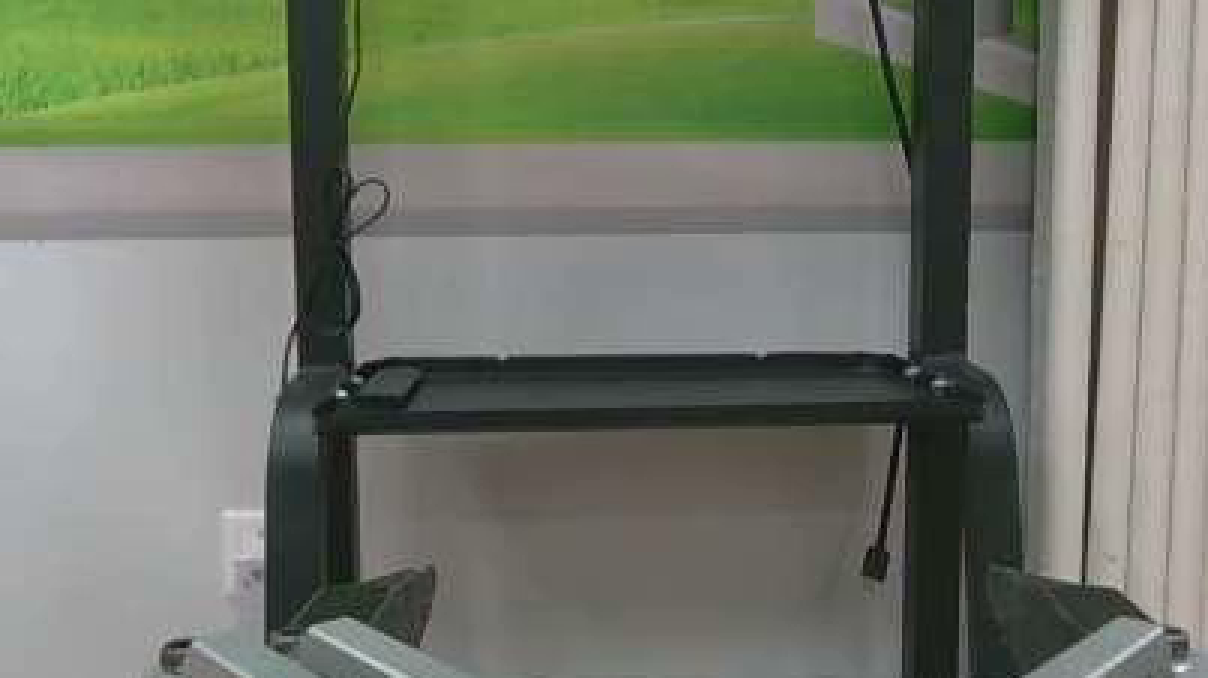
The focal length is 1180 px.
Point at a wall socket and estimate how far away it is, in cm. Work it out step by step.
Position in the image: (241, 523)
Edges: (240, 510), (244, 597)
Size in pixels = √((244 - 240)² + (597 - 510)²) = 87 px
True size ≈ 8.0 cm
Distance = focal length × true size / size in pixels = 1180 × 8.0 / 87 = 108.5 cm
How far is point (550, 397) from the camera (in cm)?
86.3
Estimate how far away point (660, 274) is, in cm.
109.4
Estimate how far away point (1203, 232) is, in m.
0.980
